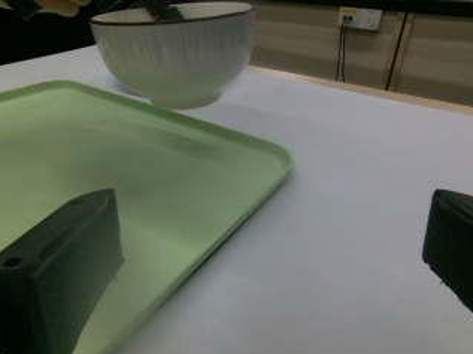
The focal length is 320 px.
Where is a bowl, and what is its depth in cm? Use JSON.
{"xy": [173, 60], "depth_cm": 19.8}
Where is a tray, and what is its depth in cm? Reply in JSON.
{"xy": [47, 142], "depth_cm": 31.6}
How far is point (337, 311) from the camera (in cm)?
17.1
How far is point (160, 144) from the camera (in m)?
0.314
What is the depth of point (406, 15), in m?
1.277
